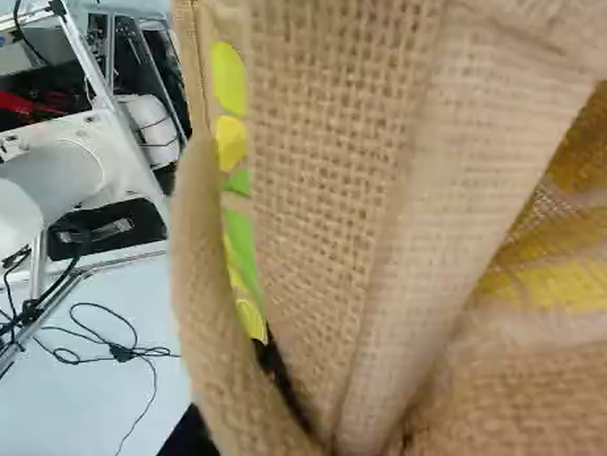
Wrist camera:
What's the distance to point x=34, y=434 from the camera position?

83.7in

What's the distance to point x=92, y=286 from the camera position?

60.5in

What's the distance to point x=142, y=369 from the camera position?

72.1in

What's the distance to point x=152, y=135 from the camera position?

30.0in

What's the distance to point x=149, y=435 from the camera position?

85.3in

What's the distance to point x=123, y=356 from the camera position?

70.0in

